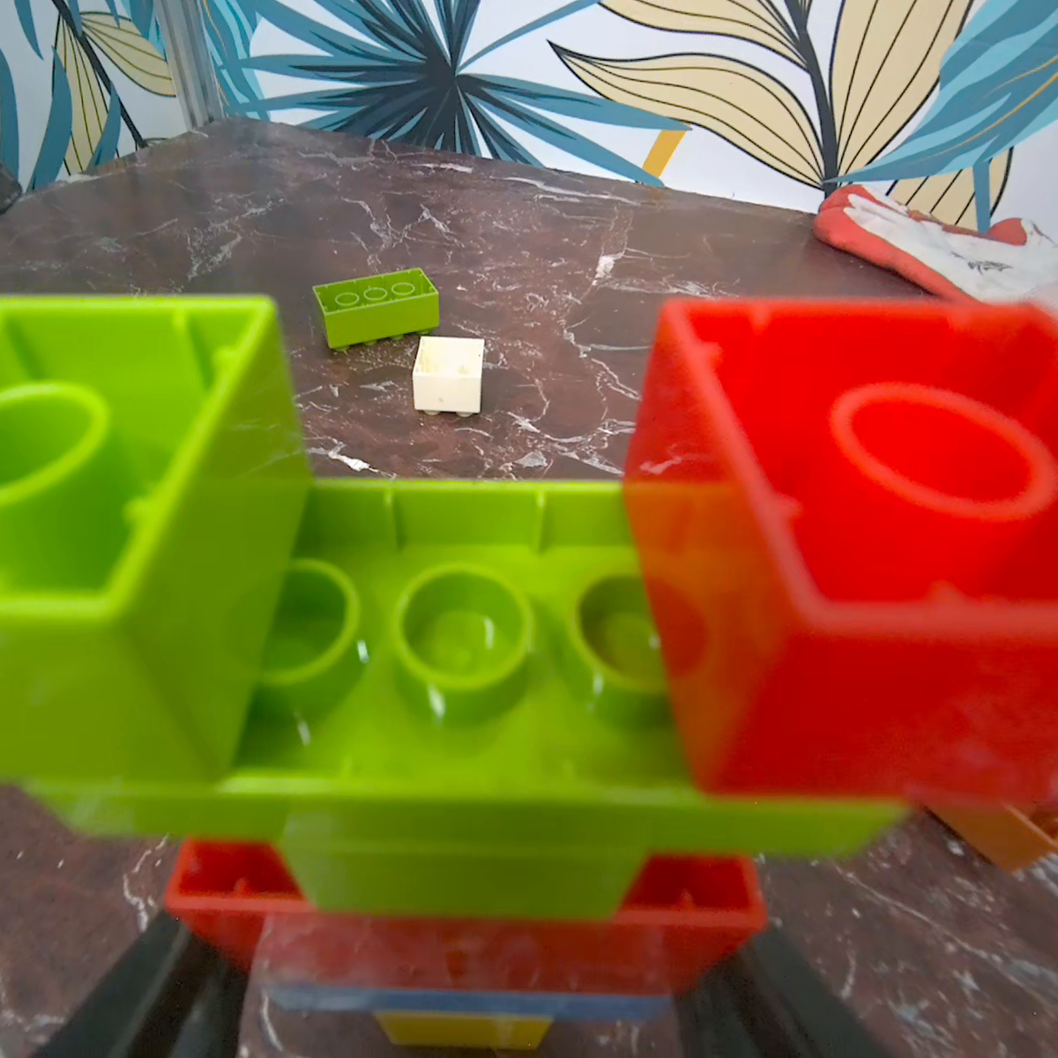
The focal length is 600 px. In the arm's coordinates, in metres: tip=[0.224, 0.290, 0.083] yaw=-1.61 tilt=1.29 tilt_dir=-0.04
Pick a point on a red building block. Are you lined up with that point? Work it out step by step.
Red building block: at (692, 912)
Spot straight below the gripper: (459, 977)
Offset right in the picture: about 0.027 m
Offset up in the picture: about -0.013 m (as if seen from straight overhead; perspective puts the point's pixel above the landing spot)
Picture right, in the arm's axes = (cos(yaw), sin(yaw)) = (cos(-1.61), sin(-1.61)) = (-0.039, -0.999)
Picture up, in the arm's axes = (-sin(yaw), cos(yaw)) = (0.999, -0.039)
Move = offset right * picture right + offset up * picture up = 0.027 * (-0.039, -0.999) + (-0.013) * (0.999, -0.039) = (-0.014, -0.026) m
New position = tip + move = (0.224, 0.290) + (-0.014, -0.026) = (0.210, 0.264) m
Distance to move = sqrt((-0.014)^2 + (-0.026)^2) = 0.030 m
Lined up (within 0.02 m)? 0.030 >= 0.02, so no
